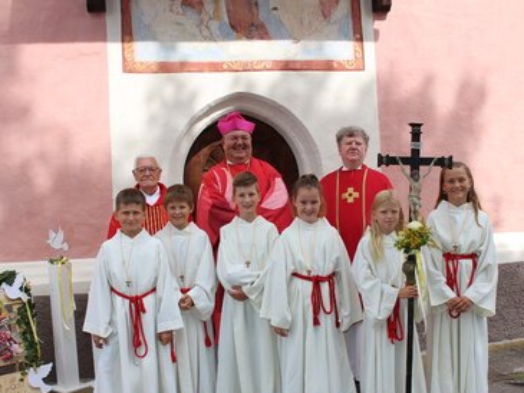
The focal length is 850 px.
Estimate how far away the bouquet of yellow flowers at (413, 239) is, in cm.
532.0
